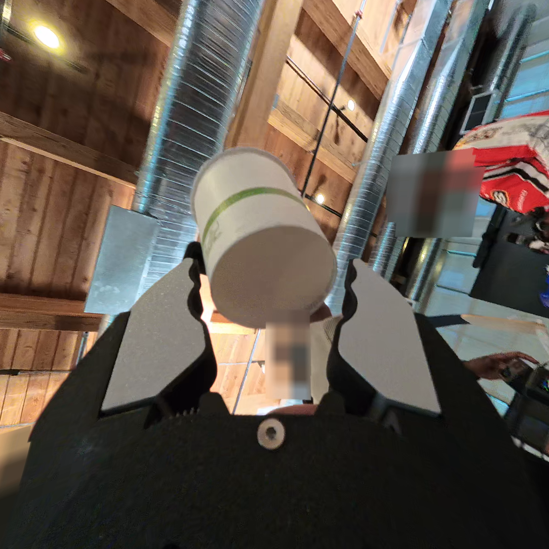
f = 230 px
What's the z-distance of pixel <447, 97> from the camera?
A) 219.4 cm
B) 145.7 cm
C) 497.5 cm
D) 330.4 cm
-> D
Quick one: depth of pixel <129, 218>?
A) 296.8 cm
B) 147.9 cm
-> B
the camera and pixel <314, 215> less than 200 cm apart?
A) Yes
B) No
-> B
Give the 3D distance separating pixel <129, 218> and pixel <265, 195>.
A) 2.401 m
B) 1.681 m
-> B
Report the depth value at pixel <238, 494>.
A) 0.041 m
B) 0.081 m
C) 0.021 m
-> A
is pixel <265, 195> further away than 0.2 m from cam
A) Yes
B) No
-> B
